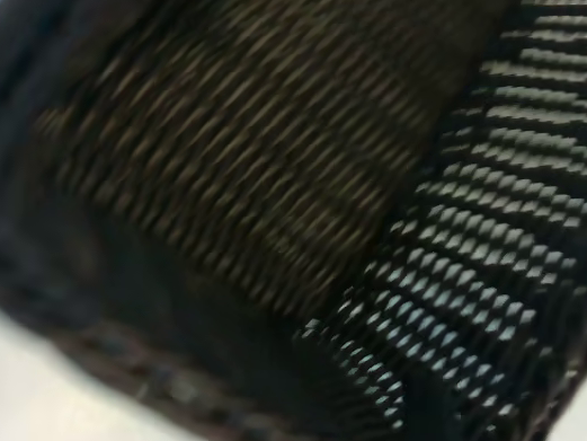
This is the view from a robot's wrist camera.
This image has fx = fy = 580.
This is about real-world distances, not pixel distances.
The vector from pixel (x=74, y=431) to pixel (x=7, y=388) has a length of 3.3 cm.
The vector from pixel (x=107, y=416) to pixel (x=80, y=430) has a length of 1.1 cm.
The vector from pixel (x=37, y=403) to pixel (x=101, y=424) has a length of 2.7 cm.
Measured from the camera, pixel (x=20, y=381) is 22.7 cm away.
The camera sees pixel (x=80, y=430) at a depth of 24.0 cm.
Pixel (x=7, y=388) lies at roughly 22.5 cm from the camera.
